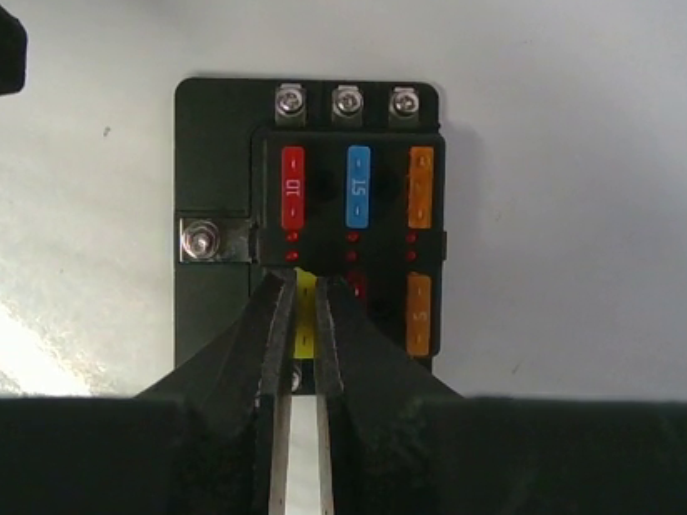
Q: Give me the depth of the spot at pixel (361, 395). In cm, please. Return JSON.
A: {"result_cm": 8.1}
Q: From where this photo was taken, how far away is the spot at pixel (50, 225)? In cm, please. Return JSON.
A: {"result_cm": 17.3}
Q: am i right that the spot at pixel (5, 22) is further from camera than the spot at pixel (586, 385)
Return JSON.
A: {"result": false}
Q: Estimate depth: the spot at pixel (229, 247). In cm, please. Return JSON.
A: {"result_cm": 17.3}
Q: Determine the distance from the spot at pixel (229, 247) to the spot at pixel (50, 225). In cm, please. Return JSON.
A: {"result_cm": 4.9}
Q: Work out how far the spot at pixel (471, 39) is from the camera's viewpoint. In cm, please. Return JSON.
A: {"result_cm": 17.9}
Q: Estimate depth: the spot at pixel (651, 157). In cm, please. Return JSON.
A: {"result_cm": 19.0}
